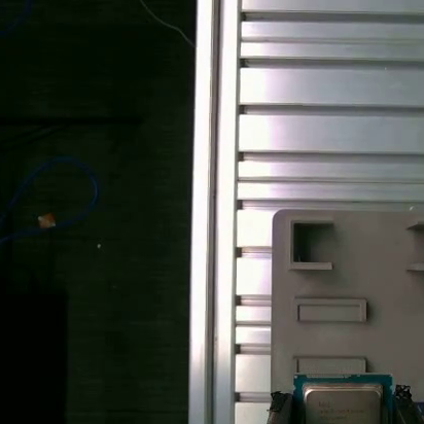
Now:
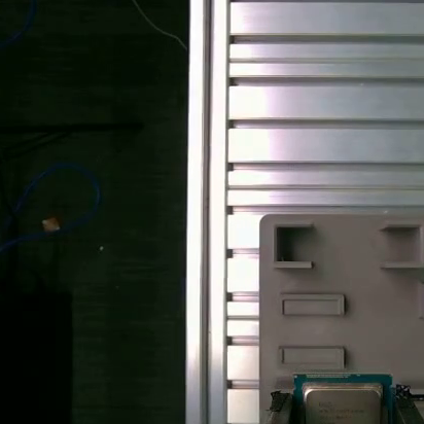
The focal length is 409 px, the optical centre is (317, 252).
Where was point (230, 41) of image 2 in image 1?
[241, 18]
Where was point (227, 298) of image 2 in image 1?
[236, 302]
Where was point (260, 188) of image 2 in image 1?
[274, 181]
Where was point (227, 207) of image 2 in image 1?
[237, 201]
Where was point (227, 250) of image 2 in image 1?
[236, 248]
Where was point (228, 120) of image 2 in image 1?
[239, 106]
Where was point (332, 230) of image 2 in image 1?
[353, 227]
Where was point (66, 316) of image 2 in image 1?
[61, 316]
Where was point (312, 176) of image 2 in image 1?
[331, 168]
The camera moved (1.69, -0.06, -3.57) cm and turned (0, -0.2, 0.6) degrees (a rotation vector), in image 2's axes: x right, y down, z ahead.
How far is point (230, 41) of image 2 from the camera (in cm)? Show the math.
In image 1: (241, 18)
Lens distortion: small
Without the rotation = (241, 18) rotated by (0, 0.2, -0.6) degrees = (240, 19)
Disparity in y = 19 - 41 = -22 px
Pixels from centre = 19 - 252 = -233 px
Depth = (focal length * move down - pixels from centre * move ahead) / disparity = (409 * (-0.06) - (-233) * (-3.57)) / (-22) = (-24.54 - 831.81) / (-22) = -856.35 / (-22) = 38.9 cm
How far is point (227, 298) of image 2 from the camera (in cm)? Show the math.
In image 1: (236, 302)
Lens distortion: small
Without the rotation = (236, 302) rotated by (0, 0.2, -0.6) degrees = (238, 303)
Disparity in x = 238 - 227 = 11 px
Pixels from centre = 238 - 317 = -79 px
Depth = (focal length * move right - pixels from centre * move ahead) / disparity = (409 * 1.69 - (-79) * (-3.57)) / 11 = (691.21 - 282.03) / 11 = 409.18 / 11 = 37.2 cm
